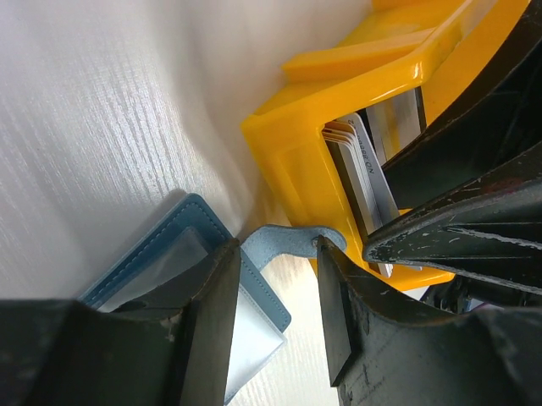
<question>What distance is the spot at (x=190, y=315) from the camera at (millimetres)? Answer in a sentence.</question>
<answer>The distance between the lens and the spot at (x=190, y=315) is 70mm.</answer>
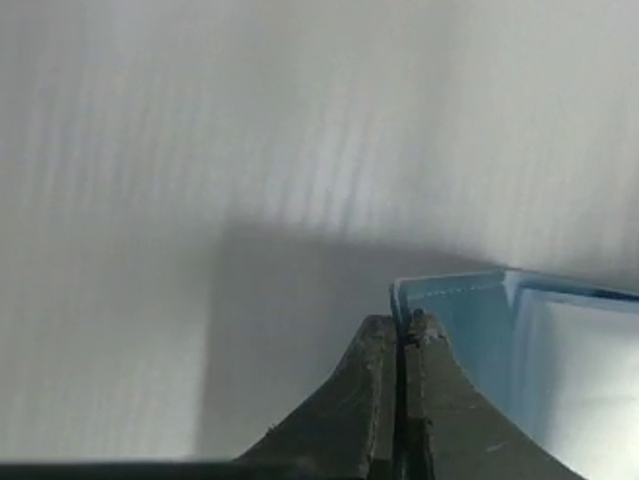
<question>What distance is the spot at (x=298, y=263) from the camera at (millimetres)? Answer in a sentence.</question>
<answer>The distance between the lens and the spot at (x=298, y=263) is 179mm.</answer>
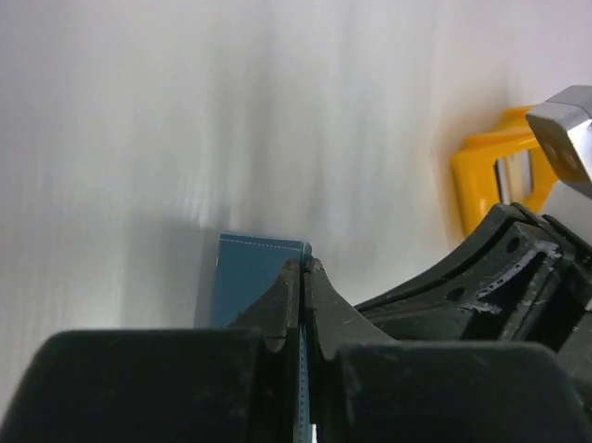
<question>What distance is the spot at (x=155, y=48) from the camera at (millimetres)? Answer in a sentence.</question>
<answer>The distance between the lens and the spot at (x=155, y=48) is 185mm.</answer>
